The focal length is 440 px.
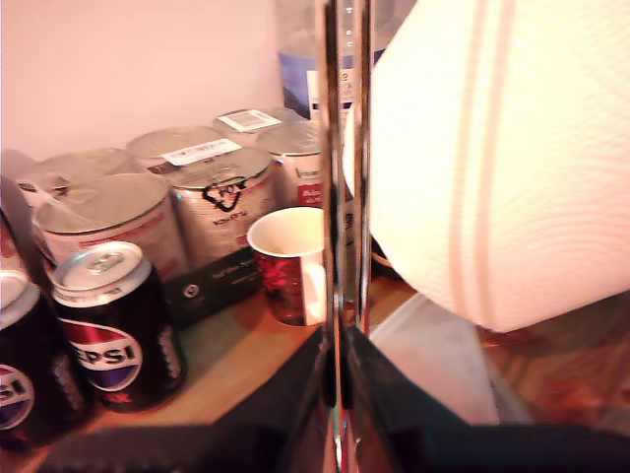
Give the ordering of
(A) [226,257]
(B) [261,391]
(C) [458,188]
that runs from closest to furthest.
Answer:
(B) [261,391] → (C) [458,188] → (A) [226,257]

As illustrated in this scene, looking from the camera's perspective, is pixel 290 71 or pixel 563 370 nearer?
pixel 563 370

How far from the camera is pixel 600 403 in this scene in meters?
0.30

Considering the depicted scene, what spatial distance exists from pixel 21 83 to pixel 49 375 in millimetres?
308

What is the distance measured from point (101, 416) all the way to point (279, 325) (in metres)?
0.15

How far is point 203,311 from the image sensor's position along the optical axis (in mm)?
405

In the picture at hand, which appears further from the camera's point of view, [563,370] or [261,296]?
[261,296]

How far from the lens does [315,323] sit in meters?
0.39

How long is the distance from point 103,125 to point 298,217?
0.26m

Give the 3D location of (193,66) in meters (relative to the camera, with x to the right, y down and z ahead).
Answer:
(-0.154, -0.210, 0.536)

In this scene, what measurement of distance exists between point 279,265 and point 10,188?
1.017 ft

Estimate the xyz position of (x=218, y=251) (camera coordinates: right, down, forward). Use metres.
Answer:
(-0.094, 0.009, 0.404)

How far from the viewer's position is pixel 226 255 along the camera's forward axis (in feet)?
1.31

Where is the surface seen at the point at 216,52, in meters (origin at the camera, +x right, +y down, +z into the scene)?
(-0.129, -0.231, 0.546)

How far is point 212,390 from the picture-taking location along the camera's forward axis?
33.8 centimetres

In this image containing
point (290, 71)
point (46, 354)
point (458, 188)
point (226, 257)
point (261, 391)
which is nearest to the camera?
point (261, 391)

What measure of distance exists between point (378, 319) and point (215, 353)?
0.14 meters

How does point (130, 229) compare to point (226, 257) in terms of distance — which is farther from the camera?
point (226, 257)

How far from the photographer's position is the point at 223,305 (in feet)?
1.37

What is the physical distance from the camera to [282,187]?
43.6cm

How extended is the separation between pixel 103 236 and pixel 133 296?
0.07 meters

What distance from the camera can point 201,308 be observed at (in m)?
0.40

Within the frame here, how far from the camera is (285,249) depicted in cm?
41.4
